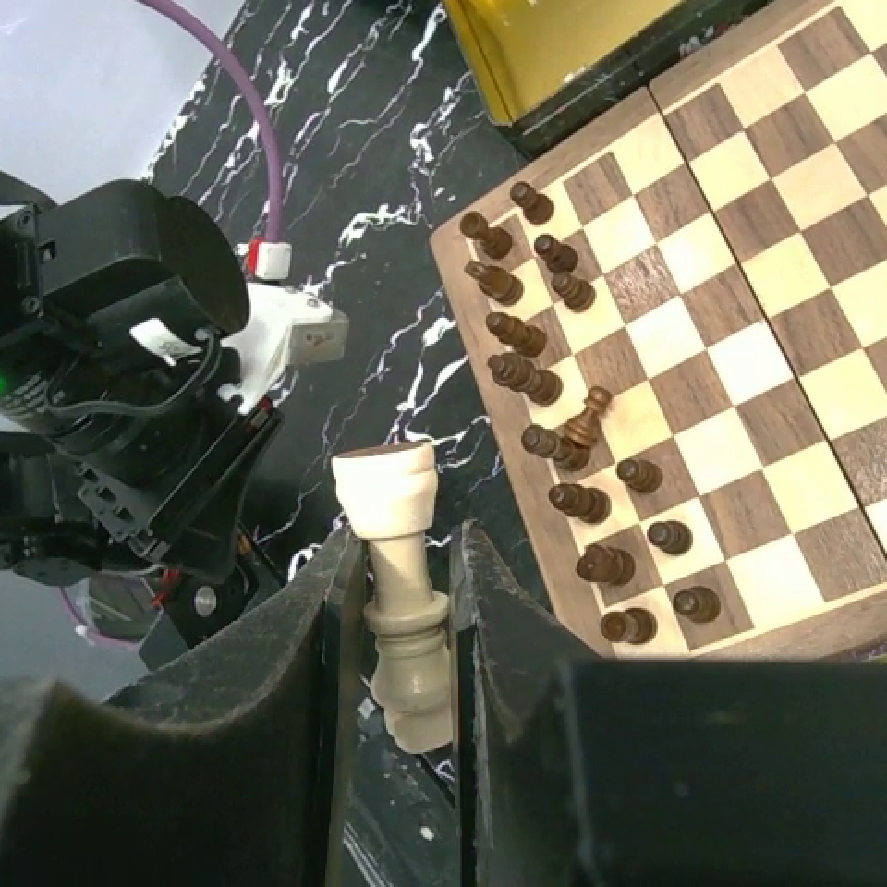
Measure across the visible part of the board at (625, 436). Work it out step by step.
Actual size ≈ 14.1 cm
Endpoints: (514, 492), (782, 358)
Apparent size = √((782 − 514)² + (492 − 358)²) = 300 px
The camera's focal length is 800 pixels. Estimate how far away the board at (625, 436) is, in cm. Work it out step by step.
Distance = focal length × actual size / apparent size = 800 × 14.1 / 300 = 37.6 cm
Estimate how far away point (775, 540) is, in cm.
33.8
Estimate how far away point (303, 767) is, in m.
0.08
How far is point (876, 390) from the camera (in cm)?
32.7
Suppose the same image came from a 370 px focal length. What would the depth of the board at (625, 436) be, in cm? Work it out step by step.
Distance = focal length × actual size / apparent size = 370 × 14.1 / 300 = 17.4 cm
